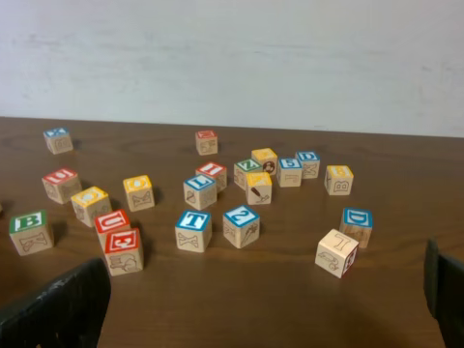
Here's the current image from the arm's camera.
> Splitting the picture with one vertical line so the pale block seen at column 337, row 246 and the green-edged block seen at column 32, row 220 land on different sides, which side gets the pale block seen at column 337, row 246: left or right?
right
> If only the green-edged block seen at column 32, row 220 can be moved, which way, right or left, should it go in the camera image to line up with the gripper?
right
